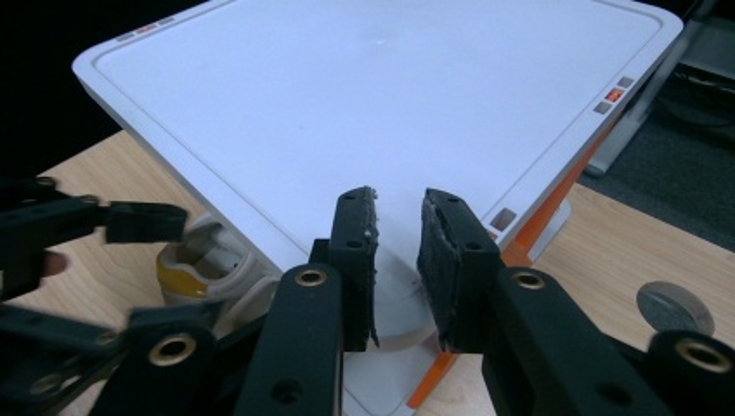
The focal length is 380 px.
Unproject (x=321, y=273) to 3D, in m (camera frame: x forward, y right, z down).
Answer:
(0.070, -0.008, 0.012)

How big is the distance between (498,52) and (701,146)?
145.8 cm

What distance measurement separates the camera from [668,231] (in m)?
0.320

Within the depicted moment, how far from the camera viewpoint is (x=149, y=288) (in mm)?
308

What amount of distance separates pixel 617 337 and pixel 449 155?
21.8 cm

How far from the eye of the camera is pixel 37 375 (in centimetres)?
12.1

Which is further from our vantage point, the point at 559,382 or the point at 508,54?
the point at 508,54

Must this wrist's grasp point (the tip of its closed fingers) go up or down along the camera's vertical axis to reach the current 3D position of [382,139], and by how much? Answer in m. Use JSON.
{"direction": "up", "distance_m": 0.037}

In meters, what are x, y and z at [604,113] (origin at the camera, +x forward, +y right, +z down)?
(0.159, 0.101, -0.041)

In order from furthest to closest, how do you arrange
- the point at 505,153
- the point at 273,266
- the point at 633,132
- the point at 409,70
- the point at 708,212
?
the point at 633,132 → the point at 708,212 → the point at 409,70 → the point at 505,153 → the point at 273,266

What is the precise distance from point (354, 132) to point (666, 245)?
304 millimetres

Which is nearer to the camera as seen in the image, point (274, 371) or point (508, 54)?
point (274, 371)

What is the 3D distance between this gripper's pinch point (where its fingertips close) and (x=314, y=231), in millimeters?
30

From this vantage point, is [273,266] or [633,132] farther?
[633,132]

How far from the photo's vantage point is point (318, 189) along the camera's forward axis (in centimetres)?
14.0

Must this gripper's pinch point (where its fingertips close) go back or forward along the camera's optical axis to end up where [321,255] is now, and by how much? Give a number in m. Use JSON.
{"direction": "back", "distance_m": 0.029}

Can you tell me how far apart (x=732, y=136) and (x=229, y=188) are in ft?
5.589

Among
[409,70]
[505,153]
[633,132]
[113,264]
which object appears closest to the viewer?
[505,153]

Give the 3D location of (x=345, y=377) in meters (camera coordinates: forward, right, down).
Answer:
(0.248, -0.013, 0.111)

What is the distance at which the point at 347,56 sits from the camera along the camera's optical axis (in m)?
0.201

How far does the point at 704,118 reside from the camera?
1.304 metres

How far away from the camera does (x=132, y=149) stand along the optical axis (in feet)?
1.367

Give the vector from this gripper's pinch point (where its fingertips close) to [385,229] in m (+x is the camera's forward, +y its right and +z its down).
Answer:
(0.015, -0.002, -0.001)

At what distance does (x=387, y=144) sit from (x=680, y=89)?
177.7 cm

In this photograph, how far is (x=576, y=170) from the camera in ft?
0.586

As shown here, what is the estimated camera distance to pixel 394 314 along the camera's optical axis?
10.2 cm

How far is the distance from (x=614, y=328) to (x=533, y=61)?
20.3 cm
